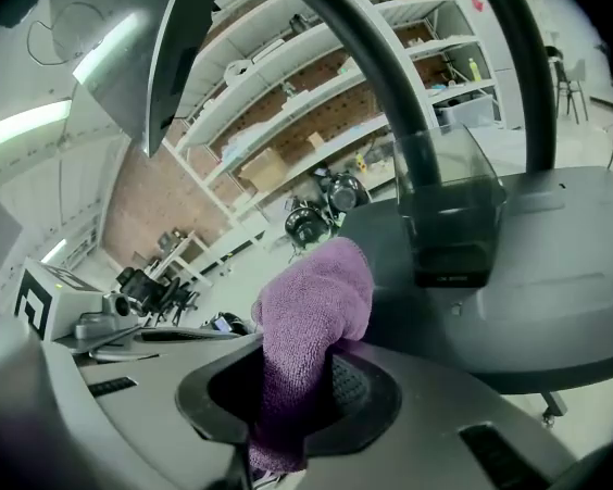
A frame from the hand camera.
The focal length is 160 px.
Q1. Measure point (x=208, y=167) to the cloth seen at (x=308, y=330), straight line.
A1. Approx. 2.4 m.

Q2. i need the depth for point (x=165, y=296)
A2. Approx. 1.7 m.

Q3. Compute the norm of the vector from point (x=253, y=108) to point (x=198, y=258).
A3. Approx. 2.6 m.

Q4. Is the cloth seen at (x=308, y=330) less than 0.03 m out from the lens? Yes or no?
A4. No.

